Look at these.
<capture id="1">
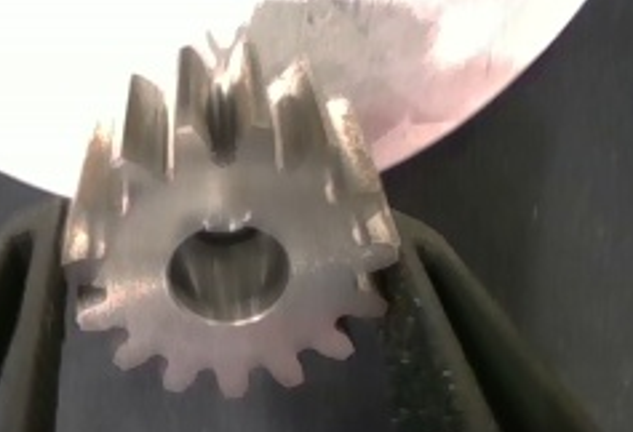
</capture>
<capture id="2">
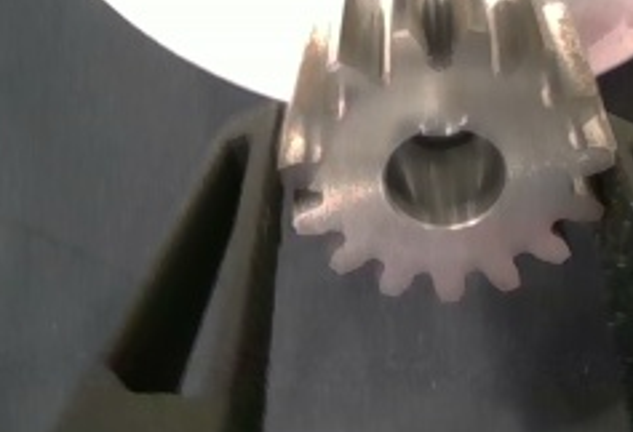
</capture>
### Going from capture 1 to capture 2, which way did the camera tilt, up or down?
down

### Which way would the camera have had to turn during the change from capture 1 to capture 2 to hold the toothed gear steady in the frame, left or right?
right

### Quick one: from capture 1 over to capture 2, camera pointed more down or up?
down

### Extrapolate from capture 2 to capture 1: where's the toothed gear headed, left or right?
left

